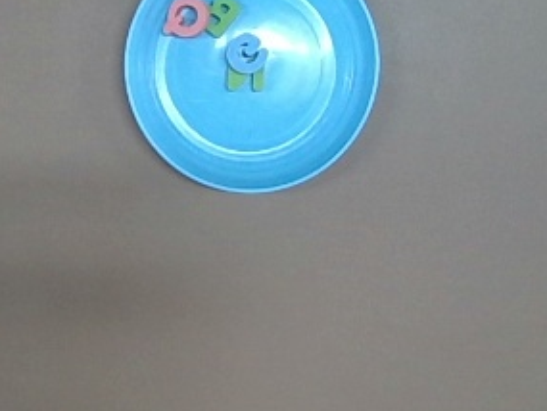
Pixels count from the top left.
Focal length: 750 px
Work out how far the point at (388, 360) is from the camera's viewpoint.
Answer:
25.4 inches.
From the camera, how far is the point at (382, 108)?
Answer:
24.1 inches.
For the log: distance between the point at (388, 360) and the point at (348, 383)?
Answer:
1.5 inches.
